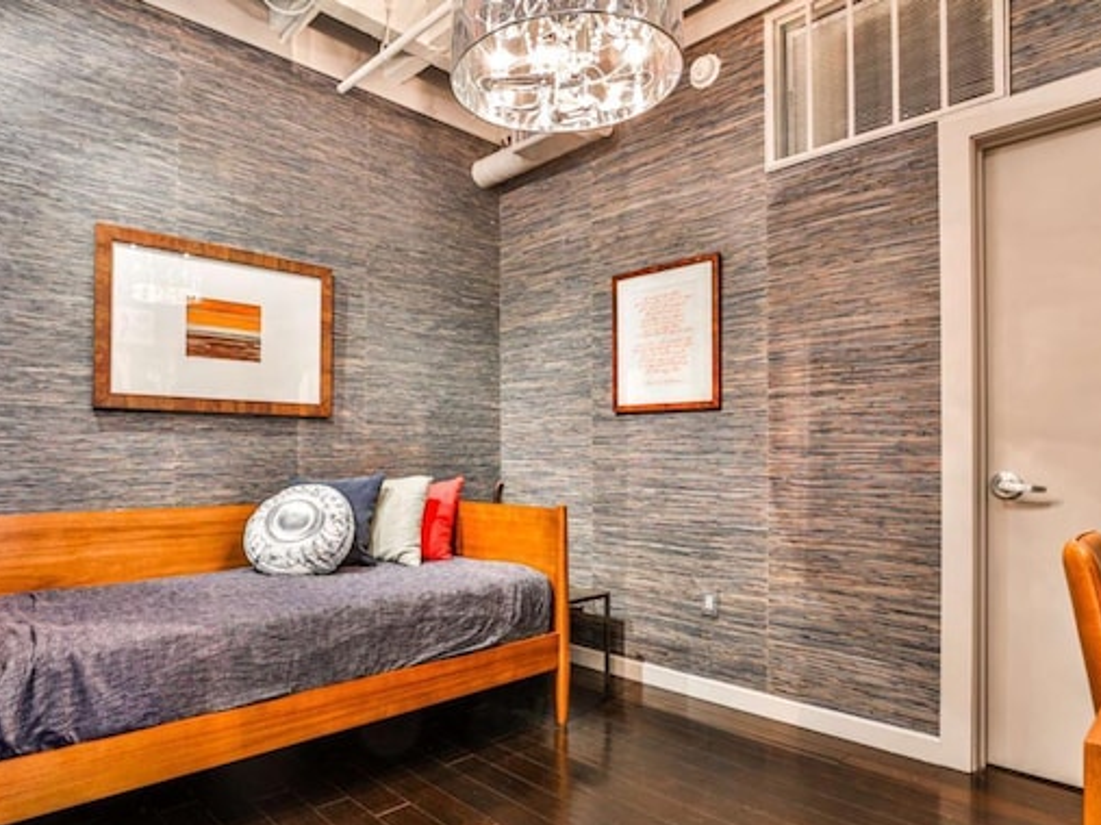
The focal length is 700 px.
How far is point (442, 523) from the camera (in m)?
3.07
